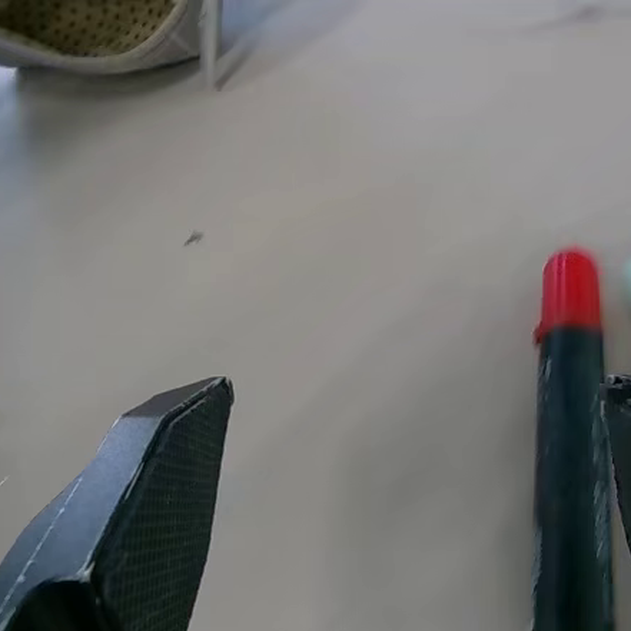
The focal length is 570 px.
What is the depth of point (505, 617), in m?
0.128
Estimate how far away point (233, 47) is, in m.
0.296
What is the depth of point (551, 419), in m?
0.140
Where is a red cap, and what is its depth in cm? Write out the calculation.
Position in the image: (568, 275)
Endpoints: (543, 295), (598, 295)
Apparent size = 598 - 543 = 55 px
Actual size ≈ 1.5 cm
Distance from the camera = focal length × actual size / apparent size = 570 × 1.5 / 55 = 15.5 cm
